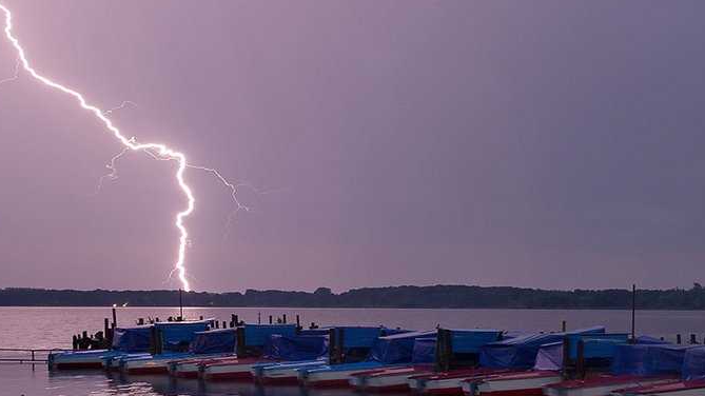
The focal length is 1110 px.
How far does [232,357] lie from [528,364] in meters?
23.1

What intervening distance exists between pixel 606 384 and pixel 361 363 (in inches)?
673

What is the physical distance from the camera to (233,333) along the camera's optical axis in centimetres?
7764

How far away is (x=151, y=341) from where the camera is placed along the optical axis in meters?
79.0

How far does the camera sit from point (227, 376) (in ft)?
227

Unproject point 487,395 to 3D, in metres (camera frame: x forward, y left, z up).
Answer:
(52.90, -6.41, -9.40)

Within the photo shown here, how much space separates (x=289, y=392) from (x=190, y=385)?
26.0ft

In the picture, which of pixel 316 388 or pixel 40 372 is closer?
pixel 316 388

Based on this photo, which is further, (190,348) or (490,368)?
(190,348)

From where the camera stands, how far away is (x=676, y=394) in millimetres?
46716

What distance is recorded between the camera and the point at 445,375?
5660 centimetres

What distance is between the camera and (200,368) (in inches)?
2735

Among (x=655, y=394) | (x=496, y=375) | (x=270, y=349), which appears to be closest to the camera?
(x=655, y=394)

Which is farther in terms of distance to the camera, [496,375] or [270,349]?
[270,349]

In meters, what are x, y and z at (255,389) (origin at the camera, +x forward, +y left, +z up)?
(62.95, 5.49, -10.85)

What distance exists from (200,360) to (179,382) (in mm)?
3056

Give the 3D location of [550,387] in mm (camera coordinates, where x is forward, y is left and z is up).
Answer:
(51597, -9181, -8778)

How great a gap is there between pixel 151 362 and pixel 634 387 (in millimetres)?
36132

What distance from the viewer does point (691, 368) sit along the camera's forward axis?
50036 millimetres

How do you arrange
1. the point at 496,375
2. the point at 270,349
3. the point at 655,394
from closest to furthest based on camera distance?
1. the point at 655,394
2. the point at 496,375
3. the point at 270,349

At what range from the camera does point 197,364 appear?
70204 millimetres

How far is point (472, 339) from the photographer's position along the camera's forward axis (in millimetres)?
60322

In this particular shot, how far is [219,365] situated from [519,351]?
66.3 ft
